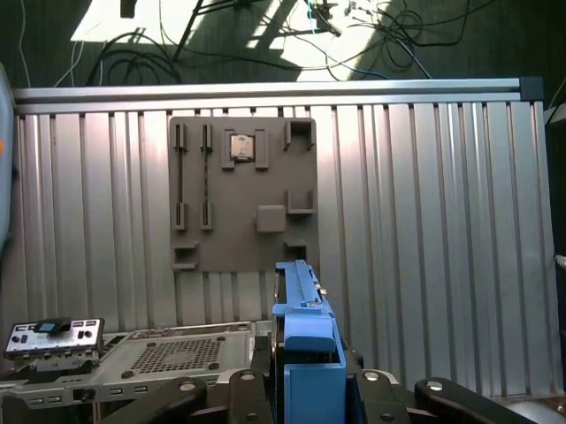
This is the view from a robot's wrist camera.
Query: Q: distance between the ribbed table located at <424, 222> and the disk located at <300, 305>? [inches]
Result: ~17.4 inches.
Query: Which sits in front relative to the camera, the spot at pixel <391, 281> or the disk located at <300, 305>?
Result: The disk located at <300, 305>.
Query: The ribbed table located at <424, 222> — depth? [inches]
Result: ~20.8 inches.
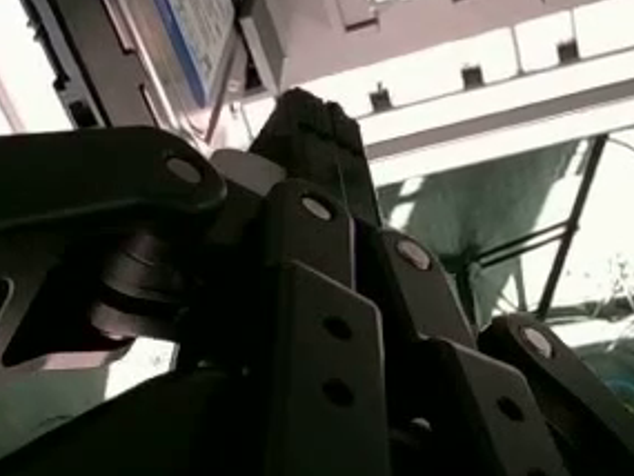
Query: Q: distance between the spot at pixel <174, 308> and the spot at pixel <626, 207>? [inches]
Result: ~54.2 inches.
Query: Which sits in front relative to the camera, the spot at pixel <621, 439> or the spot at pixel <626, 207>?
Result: The spot at pixel <621, 439>.
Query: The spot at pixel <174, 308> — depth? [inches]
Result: ~4.6 inches.
